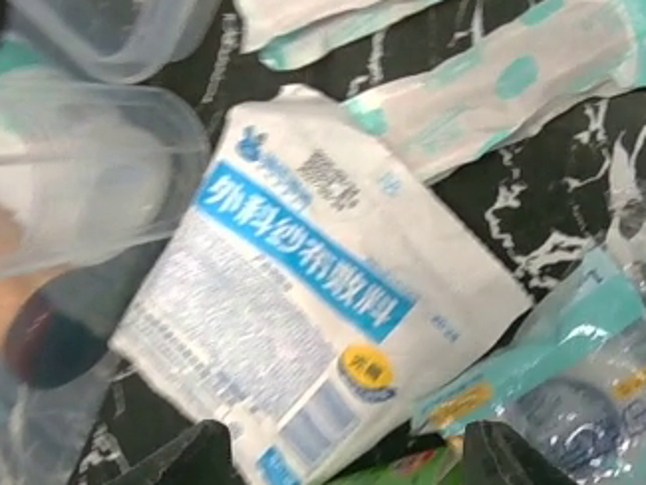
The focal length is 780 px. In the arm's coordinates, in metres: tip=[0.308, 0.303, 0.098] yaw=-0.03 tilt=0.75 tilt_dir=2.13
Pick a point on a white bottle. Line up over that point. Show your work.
White bottle: pixel (48, 146)
Going straight down, the gripper lands at: (462, 353)
Gap right in the picture ≈ -0.102 m
Gap up in the picture ≈ 0.051 m
Picture right, in the arm's axes = (cos(yaw), sin(yaw)) = (cos(-0.03), sin(-0.03)) = (1.000, -0.030)
Picture up, in the arm's axes = (-sin(yaw), cos(yaw)) = (0.030, 1.000)
Move = gap right × picture right + gap up × picture up = -0.102 × (1.000, -0.030) + 0.051 × (0.030, 1.000) = (-0.100, 0.054) m
Goal = tip + move = (0.308, 0.303) + (-0.100, 0.054) = (0.208, 0.357) m
Distance to move = √((-0.100)² + 0.054²) = 0.114 m
Already lined up (within 0.02 m)? 0.114 ≥ 0.02, so no
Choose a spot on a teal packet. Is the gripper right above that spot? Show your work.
Teal packet: pixel (591, 380)
Going straight down, the gripper lands at: (462, 353)
Gap right in the picture ≈ 0.033 m
Gap up in the picture ≈ -0.003 m
Picture right, in the arm's axes = (cos(yaw), sin(yaw)) = (cos(-0.03), sin(-0.03)) = (1.000, -0.030)
Picture up, in the arm's axes = (-sin(yaw), cos(yaw)) = (0.030, 1.000)
Move = gap right × picture right + gap up × picture up = 0.033 × (1.000, -0.030) + (-0.003) × (0.030, 1.000) = (0.033, -0.004) m
Goal = tip + move = (0.308, 0.303) + (0.033, -0.004) = (0.341, 0.299) m
Distance to move = √(0.033² + (-0.004)²) = 0.033 m
Lined up (within 0.02 m)? 0.033 ≥ 0.02, so no
